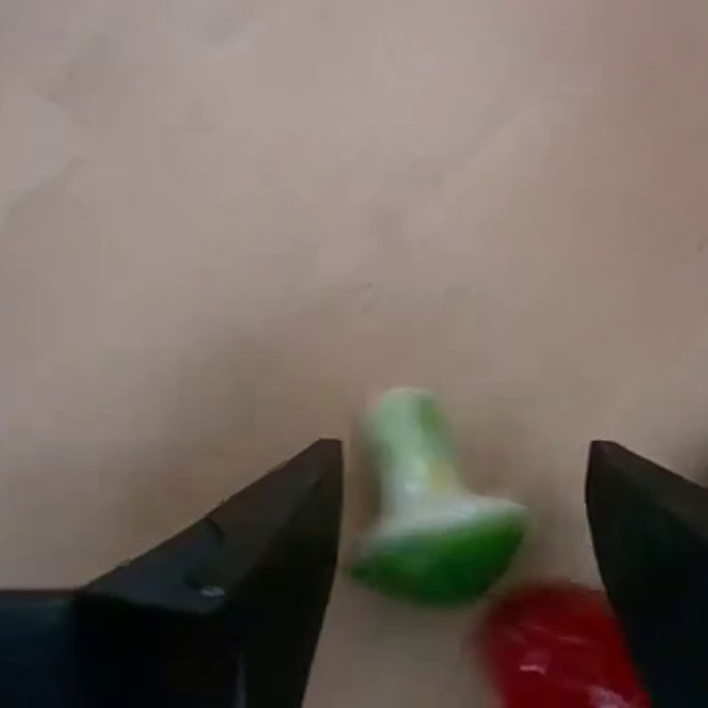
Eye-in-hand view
What distance lies between the small red fruit near <559, 649> and the tips of the gripper?
3.3 centimetres.
How big is the gap between the gripper tips and the green stem near <421, 490>?
1.2 centimetres.
